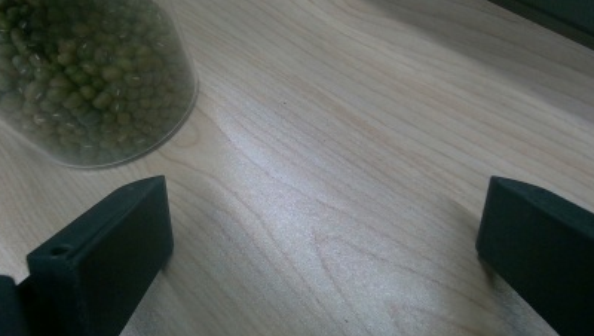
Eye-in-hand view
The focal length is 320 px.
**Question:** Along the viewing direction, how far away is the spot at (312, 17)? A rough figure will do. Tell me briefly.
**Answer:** The camera is 12 cm from the spot at (312, 17).

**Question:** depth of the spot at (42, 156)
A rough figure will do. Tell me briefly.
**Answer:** Estimated at 10 cm.

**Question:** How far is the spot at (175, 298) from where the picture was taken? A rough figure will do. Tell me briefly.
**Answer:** I'd estimate 8 cm.

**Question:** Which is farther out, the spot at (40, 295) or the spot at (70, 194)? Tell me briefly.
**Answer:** I'd go with the spot at (70, 194).

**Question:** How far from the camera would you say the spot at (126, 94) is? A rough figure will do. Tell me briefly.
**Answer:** Maybe 8 cm.

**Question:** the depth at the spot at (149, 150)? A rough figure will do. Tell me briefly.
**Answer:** Close to 9 cm.

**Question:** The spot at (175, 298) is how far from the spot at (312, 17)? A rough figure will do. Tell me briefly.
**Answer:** About 11 cm.

